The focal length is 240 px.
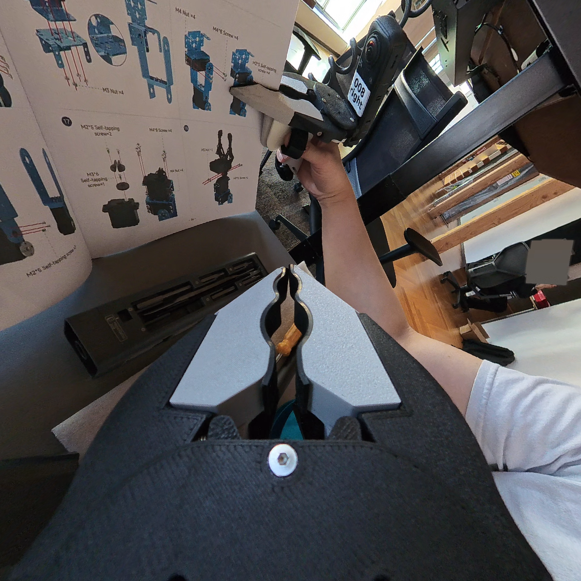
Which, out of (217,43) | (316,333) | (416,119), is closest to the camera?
(316,333)

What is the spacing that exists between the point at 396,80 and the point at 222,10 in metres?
0.93

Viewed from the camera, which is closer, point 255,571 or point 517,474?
point 255,571

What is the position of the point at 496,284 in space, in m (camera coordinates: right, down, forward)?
(2.623, -0.071, 3.100)

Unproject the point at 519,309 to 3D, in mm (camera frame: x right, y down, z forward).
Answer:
(3175, 258, 3386)

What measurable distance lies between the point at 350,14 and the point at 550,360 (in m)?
6.94

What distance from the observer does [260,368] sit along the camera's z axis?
0.244ft

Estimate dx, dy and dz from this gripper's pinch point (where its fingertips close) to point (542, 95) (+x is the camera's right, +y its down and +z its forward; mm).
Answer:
(438, -324, 271)

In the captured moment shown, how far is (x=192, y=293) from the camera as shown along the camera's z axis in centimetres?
20.4

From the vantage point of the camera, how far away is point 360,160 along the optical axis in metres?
1.10

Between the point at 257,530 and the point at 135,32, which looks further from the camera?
the point at 135,32

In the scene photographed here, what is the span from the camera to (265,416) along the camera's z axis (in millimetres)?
229

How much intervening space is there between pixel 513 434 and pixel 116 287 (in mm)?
426

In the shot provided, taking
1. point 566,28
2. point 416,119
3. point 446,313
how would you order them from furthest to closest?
point 446,313, point 416,119, point 566,28

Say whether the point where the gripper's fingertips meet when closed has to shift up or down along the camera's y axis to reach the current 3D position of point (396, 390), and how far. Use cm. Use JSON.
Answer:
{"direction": "down", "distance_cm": 4.2}

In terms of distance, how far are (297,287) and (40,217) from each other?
0.479 ft

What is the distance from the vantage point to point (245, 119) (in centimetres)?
25.5

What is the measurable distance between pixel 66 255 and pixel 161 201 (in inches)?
3.71

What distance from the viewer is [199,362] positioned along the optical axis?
0.250ft

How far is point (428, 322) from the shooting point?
2.57 metres

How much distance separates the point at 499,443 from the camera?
27.1cm

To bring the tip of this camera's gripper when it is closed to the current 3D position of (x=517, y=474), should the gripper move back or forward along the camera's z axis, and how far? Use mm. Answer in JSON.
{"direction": "forward", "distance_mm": 111}

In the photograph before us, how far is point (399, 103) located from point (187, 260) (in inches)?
41.02

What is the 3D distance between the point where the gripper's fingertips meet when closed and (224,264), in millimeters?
106

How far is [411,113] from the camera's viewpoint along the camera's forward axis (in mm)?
726

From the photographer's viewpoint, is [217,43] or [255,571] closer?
[255,571]

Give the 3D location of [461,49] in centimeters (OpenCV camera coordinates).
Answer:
(48.9, -68.9, 69.8)
